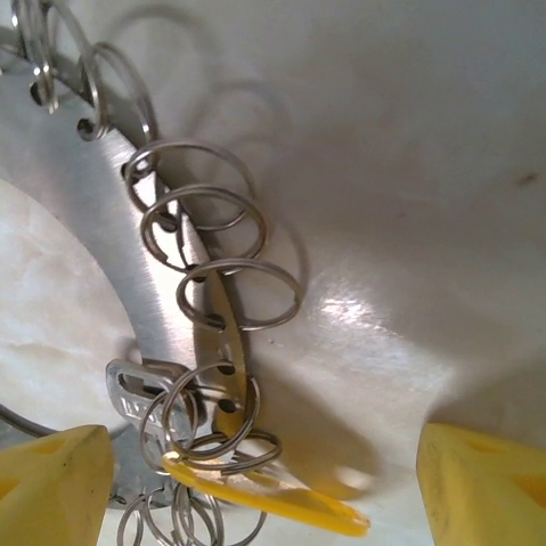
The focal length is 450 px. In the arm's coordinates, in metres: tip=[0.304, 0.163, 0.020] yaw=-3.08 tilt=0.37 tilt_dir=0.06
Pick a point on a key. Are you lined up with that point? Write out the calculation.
Key: at (268, 498)
Going straight down, the gripper lands at: (283, 409)
Offset right in the picture ~ 0.002 m
Offset up in the picture ~ -0.012 m
Picture right, in the arm's axes = (cos(yaw), sin(yaw)) = (cos(-3.08), sin(-3.08)) = (-0.998, -0.062)
Picture up, in the arm's axes = (-sin(yaw), cos(yaw)) = (0.062, -0.998)
Move = offset right * picture right + offset up * picture up = 0.002 * (-0.998, -0.062) + (-0.012) * (0.062, -0.998) = (-0.003, 0.012) m
Goal = tip + move = (0.304, 0.163) + (-0.003, 0.012) = (0.301, 0.175) m
Distance to move = sqrt((-0.003)**2 + 0.012**2) = 0.012 m
Lined up (within 0.02 m)? 0.012 < 0.02, so yes
